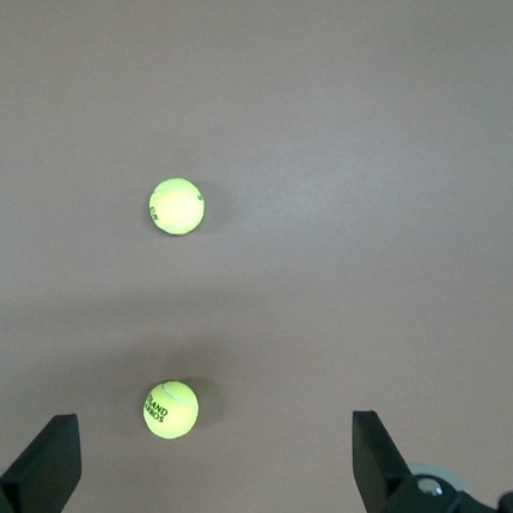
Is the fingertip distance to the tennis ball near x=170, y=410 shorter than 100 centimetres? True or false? true
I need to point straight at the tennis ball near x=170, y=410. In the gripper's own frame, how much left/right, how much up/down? left by 7.7 centimetres, down by 17.3 centimetres
